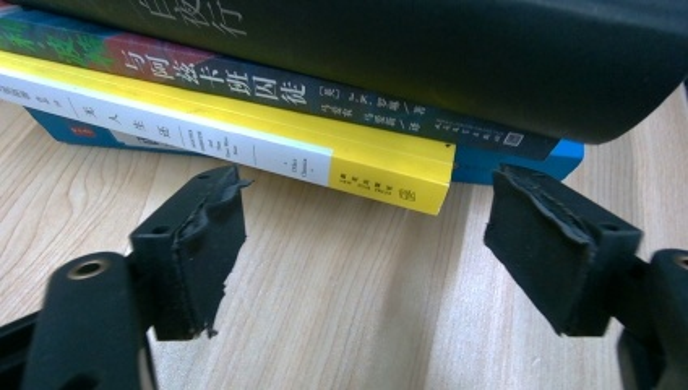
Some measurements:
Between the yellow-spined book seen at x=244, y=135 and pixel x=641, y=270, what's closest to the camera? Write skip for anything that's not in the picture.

pixel x=641, y=270

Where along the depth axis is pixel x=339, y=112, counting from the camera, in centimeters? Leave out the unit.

12.0

